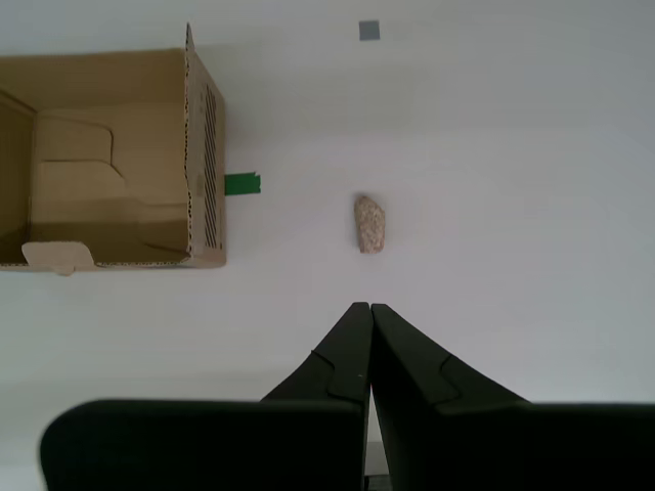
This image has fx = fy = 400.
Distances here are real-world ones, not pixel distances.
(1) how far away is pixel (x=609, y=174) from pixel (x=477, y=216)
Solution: approx. 16.3 centimetres
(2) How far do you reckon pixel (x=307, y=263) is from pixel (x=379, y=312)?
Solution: approx. 36.0 centimetres
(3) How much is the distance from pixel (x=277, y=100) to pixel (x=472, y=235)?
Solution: approx. 28.1 centimetres
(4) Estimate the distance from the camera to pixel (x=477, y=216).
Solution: approx. 45.9 centimetres
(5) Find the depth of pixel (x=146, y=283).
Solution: approx. 46.7 centimetres
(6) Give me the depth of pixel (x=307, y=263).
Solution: approx. 46.0 centimetres
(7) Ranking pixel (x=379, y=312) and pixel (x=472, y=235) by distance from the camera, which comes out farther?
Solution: pixel (x=472, y=235)
